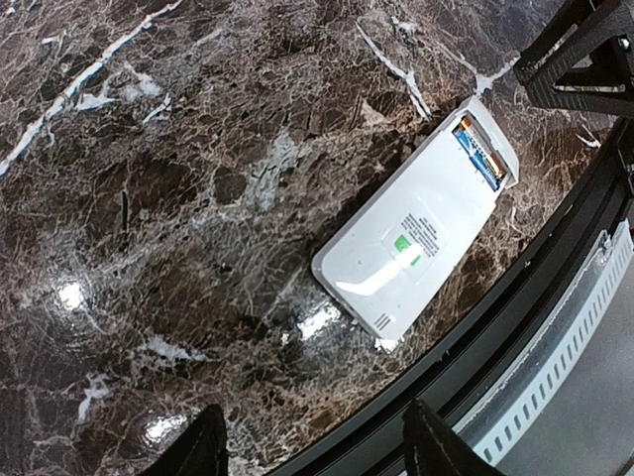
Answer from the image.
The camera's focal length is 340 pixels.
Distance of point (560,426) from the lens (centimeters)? 20.8 cm.
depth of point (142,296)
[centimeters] 13.6 cm.
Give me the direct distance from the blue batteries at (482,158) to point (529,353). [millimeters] 139 mm.
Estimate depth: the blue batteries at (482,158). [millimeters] 176 mm.
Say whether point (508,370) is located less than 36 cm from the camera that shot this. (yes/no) Yes.
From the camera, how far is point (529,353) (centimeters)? 19.4 cm.
